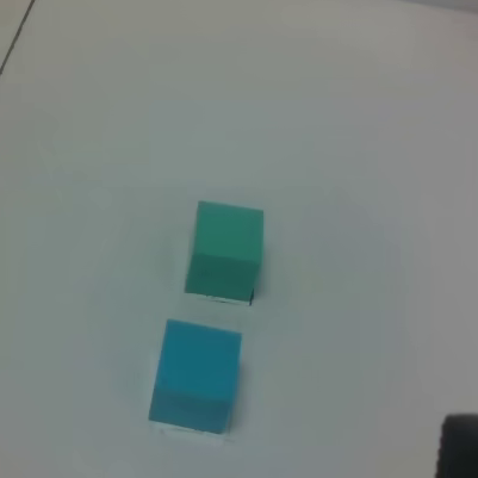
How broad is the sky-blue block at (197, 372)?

41 mm

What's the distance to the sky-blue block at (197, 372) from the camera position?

360 mm

